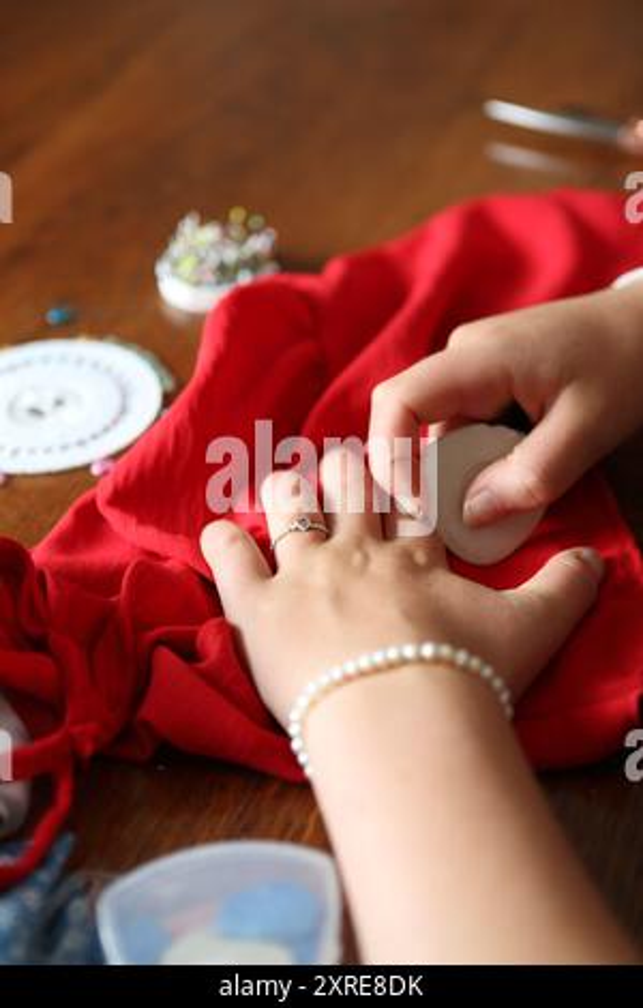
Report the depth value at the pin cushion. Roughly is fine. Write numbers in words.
eighty centimetres
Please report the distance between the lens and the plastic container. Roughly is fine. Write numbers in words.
fifty-three centimetres
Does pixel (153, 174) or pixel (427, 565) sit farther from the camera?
pixel (153, 174)
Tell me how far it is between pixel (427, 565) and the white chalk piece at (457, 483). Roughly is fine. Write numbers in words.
five centimetres
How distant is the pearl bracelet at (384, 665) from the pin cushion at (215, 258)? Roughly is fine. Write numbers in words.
twenty-eight centimetres
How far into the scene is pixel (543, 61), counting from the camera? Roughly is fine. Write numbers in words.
one hundred centimetres
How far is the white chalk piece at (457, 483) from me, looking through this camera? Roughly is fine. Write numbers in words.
sixty-five centimetres
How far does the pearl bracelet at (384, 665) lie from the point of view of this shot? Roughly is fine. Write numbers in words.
fifty-seven centimetres
